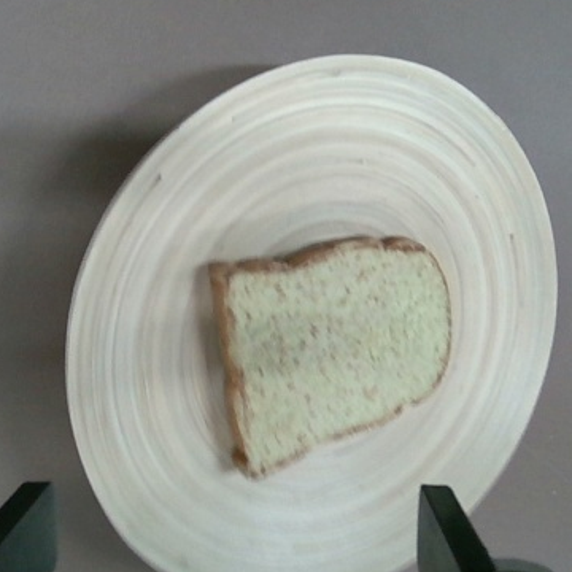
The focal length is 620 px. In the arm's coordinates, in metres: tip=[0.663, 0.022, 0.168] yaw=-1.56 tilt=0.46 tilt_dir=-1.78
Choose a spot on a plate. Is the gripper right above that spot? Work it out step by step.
Plate: at (328, 146)
Where the gripper would land: (121, 372)
Error right in the image ≈ 0.115 m
Error up in the image ≈ 0.104 m
Image right, in the arm's axes = (cos(yaw), sin(yaw)) = (cos(-1.56), sin(-1.56)) = (0.011, -1.000)
Image up, in the arm's axes = (-sin(yaw), cos(yaw)) = (1.000, 0.011)
Move = error right × image right + error up × image up = 0.115 × (0.011, -1.000) + 0.104 × (1.000, 0.011) = (0.105, -0.114) m
Goal = tip + move = (0.663, 0.022) + (0.105, -0.114) = (0.768, -0.092) m
Distance to move = √(0.105² + (-0.114)²) = 0.155 m
Lined up (within 0.02 m)? 0.155 ≥ 0.02, so no
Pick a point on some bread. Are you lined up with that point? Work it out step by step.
Bread: at (331, 329)
Where the gripper would land: (121, 372)
Error right in the image ≈ 0.115 m
Error up in the image ≈ 0.006 m
Image right, in the arm's axes = (cos(yaw), sin(yaw)) = (cos(-1.56), sin(-1.56)) = (0.011, -1.000)
Image up, in the arm's axes = (-sin(yaw), cos(yaw)) = (1.000, 0.011)
Move = error right × image right + error up × image up = 0.115 × (0.011, -1.000) + 0.006 × (1.000, 0.011) = (0.007, -0.115) m
Goal = tip + move = (0.663, 0.022) + (0.007, -0.115) = (0.670, -0.093) m
Distance to move = √(0.007² + (-0.115)²) = 0.115 m
Lined up (within 0.02 m)? 0.115 ≥ 0.02, so no
